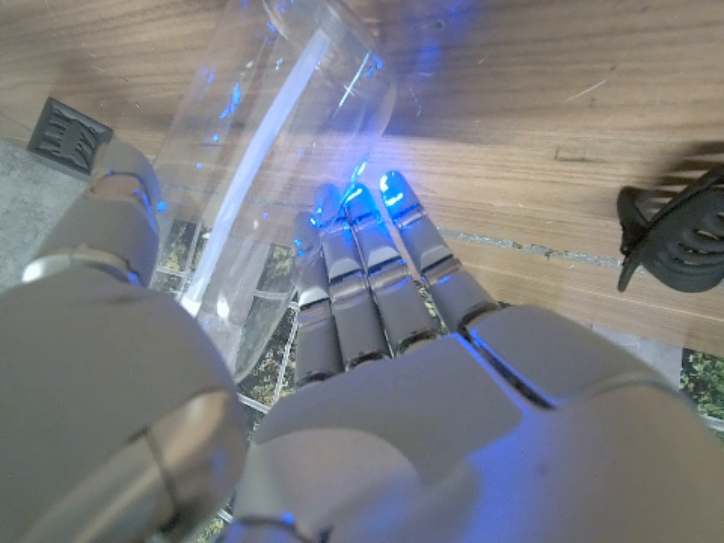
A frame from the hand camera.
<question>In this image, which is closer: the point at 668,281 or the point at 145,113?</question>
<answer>The point at 668,281</answer>
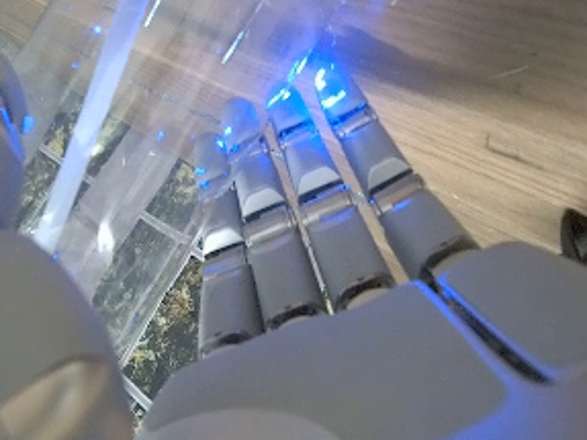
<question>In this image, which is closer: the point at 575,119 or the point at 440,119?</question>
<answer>The point at 575,119</answer>
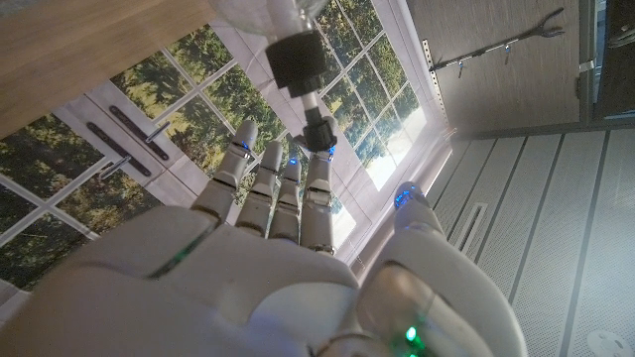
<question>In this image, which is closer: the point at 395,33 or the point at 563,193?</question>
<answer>The point at 395,33</answer>
